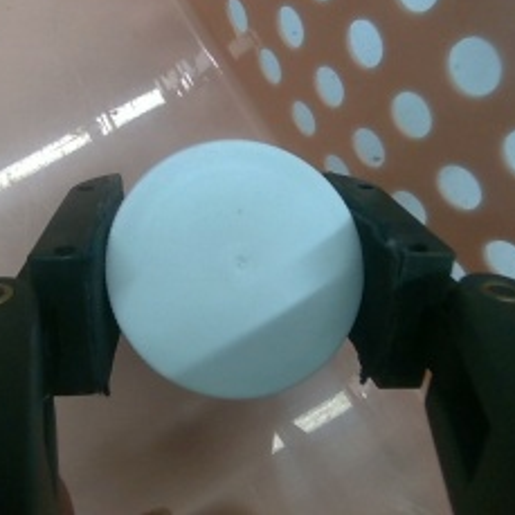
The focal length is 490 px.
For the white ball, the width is 3.7cm.
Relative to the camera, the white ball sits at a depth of 6.9cm.
